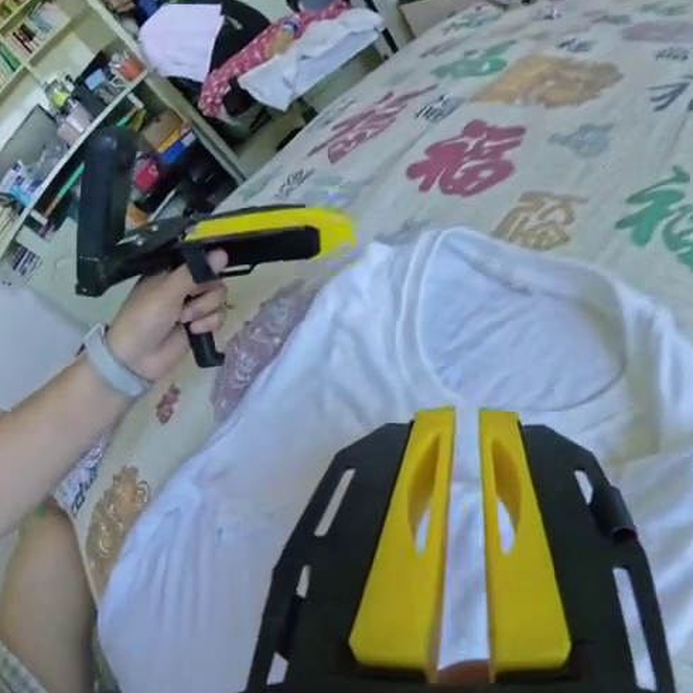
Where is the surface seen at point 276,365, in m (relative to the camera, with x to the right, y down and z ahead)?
(-0.052, 0.013, 0.299)

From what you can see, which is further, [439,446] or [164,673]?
[164,673]

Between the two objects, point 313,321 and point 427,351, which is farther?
point 313,321

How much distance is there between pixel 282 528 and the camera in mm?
223

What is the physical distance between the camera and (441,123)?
0.371 meters

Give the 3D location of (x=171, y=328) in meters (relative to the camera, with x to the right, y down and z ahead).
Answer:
(-0.125, -0.016, 0.280)

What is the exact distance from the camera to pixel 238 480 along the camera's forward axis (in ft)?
0.871

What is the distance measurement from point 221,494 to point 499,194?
29.0cm

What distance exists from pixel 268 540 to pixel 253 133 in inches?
73.31

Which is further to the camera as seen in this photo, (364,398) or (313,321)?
(313,321)

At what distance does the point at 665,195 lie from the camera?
0.601 feet

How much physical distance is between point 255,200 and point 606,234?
441mm

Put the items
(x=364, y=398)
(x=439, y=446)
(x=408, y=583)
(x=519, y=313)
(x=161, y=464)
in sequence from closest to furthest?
(x=408, y=583)
(x=439, y=446)
(x=519, y=313)
(x=364, y=398)
(x=161, y=464)

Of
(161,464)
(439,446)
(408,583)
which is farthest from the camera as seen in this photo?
(161,464)

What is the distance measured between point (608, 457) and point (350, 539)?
0.125 metres

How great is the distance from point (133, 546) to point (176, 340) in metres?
0.182

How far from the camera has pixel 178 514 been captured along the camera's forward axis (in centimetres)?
29.3

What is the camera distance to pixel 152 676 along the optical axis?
233 mm

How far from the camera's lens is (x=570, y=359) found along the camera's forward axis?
169 mm

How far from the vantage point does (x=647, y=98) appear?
0.244 m

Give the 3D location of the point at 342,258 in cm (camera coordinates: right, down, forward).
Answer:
(-0.5, -7.2, 32.7)

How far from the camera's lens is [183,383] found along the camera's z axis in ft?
1.253

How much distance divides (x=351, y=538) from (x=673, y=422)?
13.5 cm
